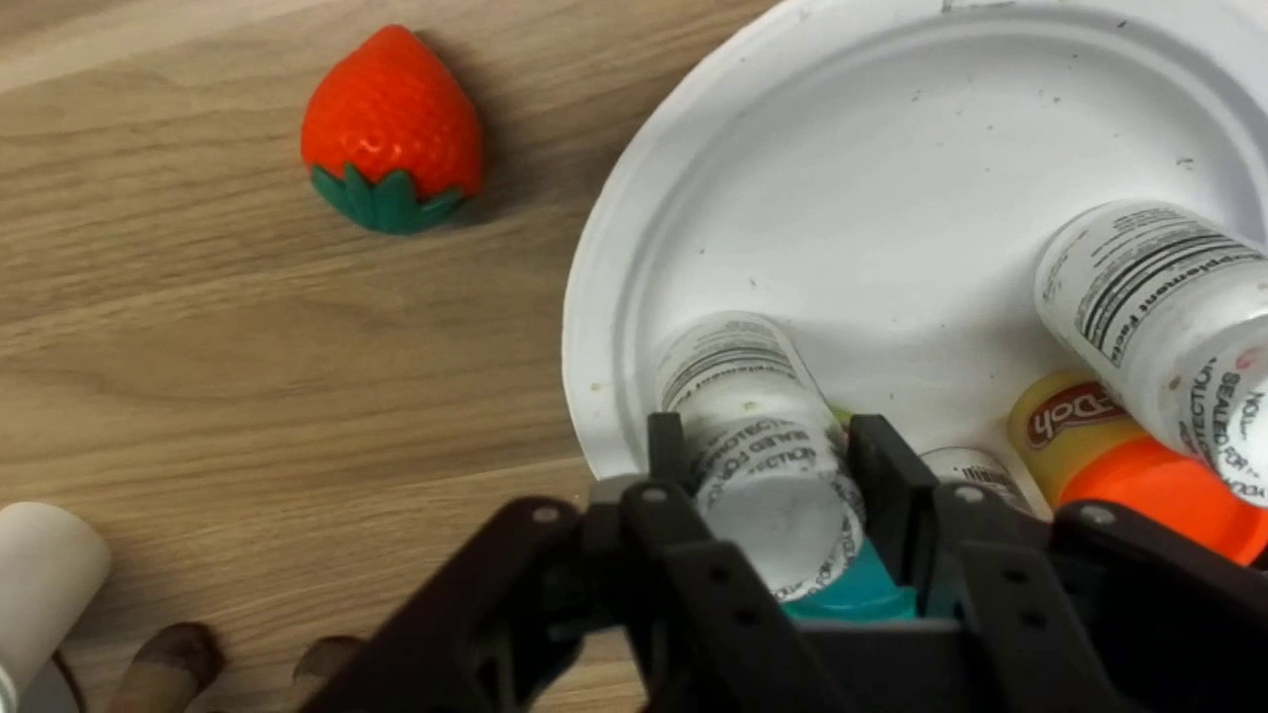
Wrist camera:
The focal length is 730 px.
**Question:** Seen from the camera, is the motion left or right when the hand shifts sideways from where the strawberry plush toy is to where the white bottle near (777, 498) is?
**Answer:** Right

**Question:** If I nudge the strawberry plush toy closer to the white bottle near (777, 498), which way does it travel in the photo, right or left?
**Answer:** Right

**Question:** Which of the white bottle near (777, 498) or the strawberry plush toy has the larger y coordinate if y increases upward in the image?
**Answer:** The strawberry plush toy

